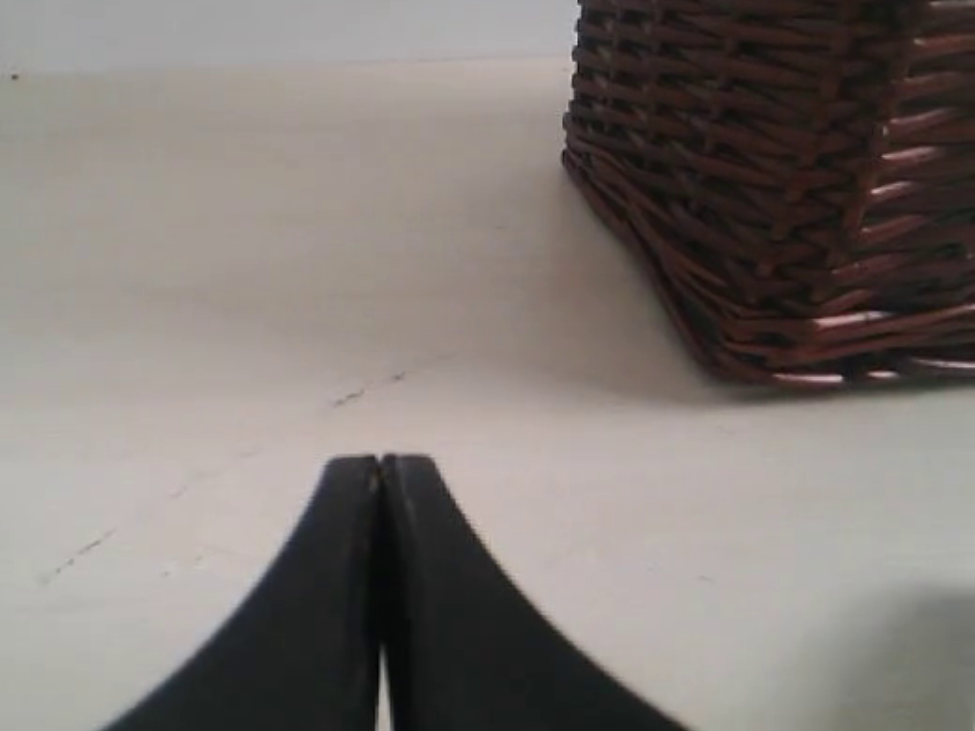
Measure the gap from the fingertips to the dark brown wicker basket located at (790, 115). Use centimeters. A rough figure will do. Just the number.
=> 28
